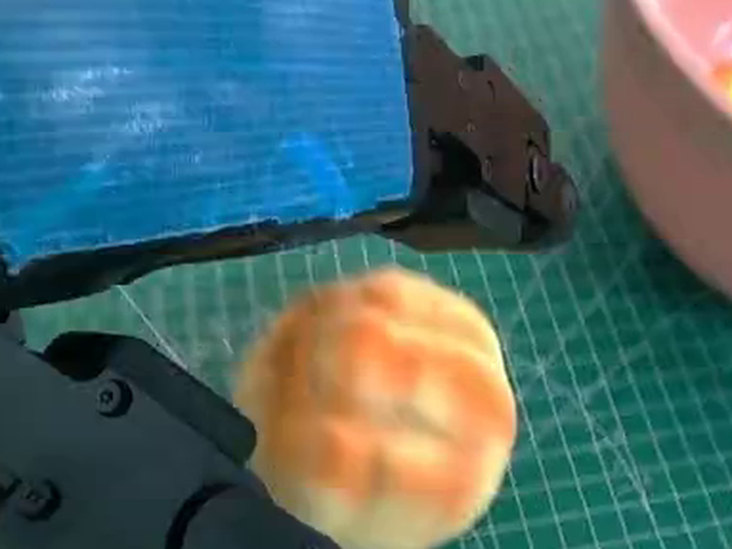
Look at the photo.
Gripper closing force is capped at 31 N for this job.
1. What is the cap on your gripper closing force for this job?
My gripper closing force is capped at 31 N.
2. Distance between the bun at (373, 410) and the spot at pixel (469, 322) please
29 millimetres
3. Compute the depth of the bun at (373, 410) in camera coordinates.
135 millimetres
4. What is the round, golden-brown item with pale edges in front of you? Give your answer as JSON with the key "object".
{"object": "bun"}
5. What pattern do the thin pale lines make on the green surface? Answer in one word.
Grid
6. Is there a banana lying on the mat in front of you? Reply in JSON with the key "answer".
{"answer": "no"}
